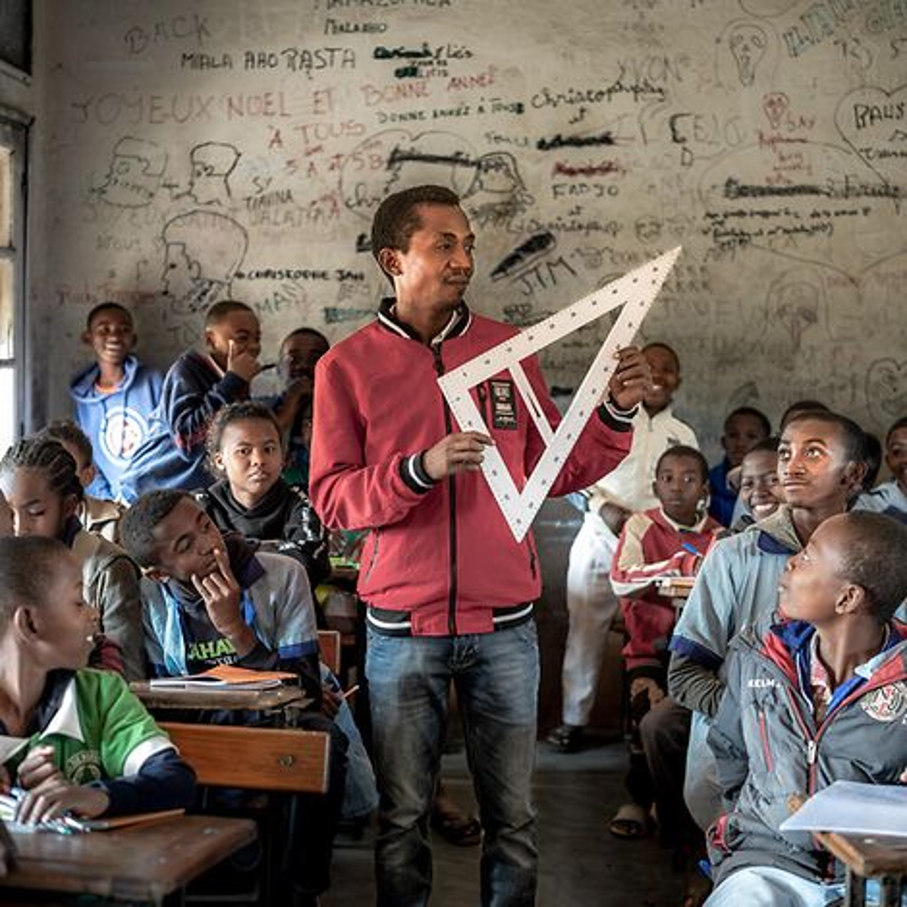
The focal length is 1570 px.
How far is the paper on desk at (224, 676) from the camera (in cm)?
326.2
